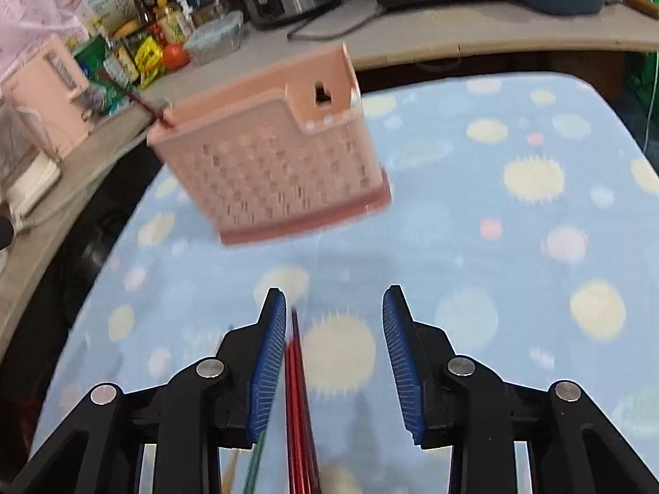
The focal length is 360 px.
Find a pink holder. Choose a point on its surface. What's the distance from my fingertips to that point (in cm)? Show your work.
Where the fingertips would meet: at (337, 310), depth: about 12.9 cm
Pink holder: at (271, 153), depth: about 29.3 cm
Forward = object depth - fingertip depth = 29.3 - 12.9 = 16.4 cm
Right of the fingertips: about -5.2 cm
Down from the fingertips: about -8.3 cm
Total distance = sqrt(forward^2 + right^2 + down^2) = sqrt(16.4^2 + (-5.2)^2 + (-8.3)^2) = 19.1 cm
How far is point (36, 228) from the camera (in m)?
0.449
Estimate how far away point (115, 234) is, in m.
0.666
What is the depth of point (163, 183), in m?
0.534
